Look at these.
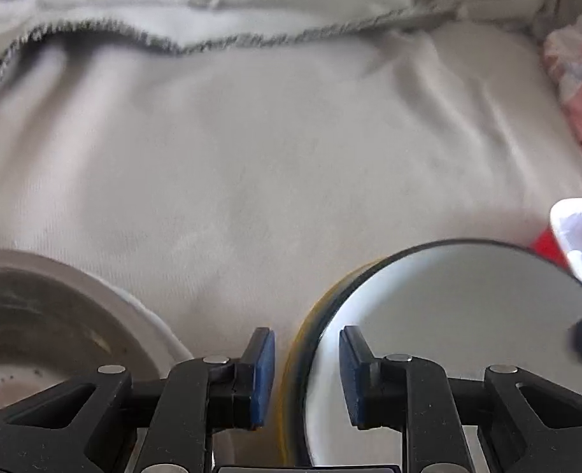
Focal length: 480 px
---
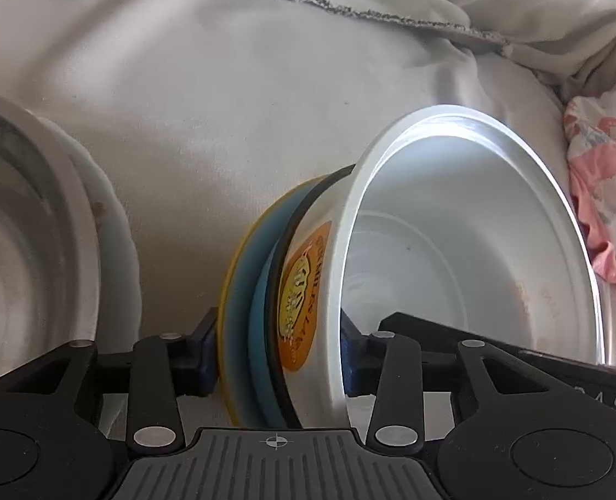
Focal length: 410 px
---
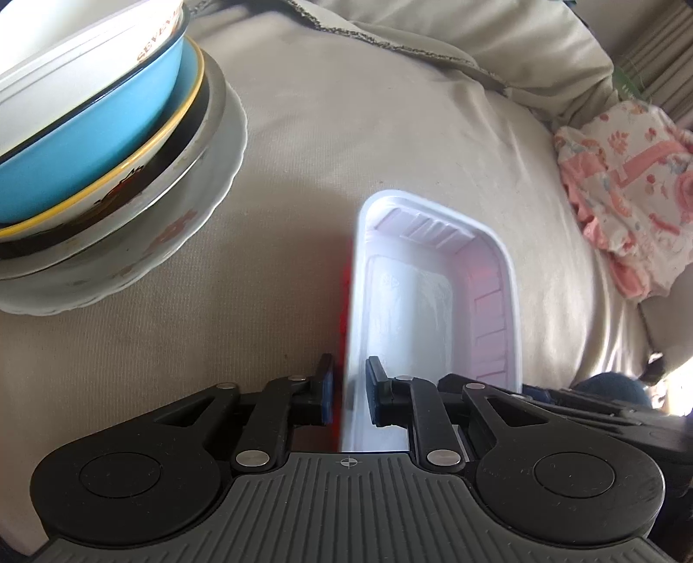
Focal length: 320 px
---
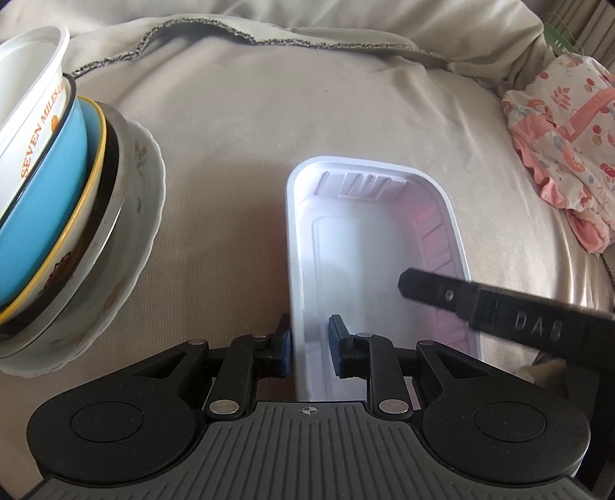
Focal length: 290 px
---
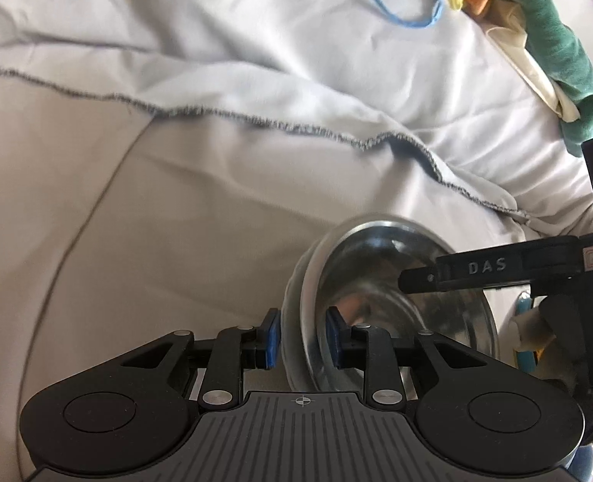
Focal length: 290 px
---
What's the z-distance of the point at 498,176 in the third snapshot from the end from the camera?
roughly 0.310 m

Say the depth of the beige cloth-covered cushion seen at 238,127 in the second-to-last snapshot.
roughly 0.222 m

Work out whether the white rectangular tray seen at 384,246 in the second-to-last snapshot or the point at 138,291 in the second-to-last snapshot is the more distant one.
the white rectangular tray seen at 384,246 in the second-to-last snapshot

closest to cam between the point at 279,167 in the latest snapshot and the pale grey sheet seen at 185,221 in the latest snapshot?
the pale grey sheet seen at 185,221 in the latest snapshot

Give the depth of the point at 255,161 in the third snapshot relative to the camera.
roughly 0.190 m

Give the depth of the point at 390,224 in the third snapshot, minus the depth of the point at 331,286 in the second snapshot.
0.093 m

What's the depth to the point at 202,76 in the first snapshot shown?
roughly 0.354 m

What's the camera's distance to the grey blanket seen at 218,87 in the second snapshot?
roughly 0.250 m

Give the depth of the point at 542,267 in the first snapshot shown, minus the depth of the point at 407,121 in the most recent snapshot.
-0.258 m

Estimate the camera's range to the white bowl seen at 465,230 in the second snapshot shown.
roughly 0.177 m

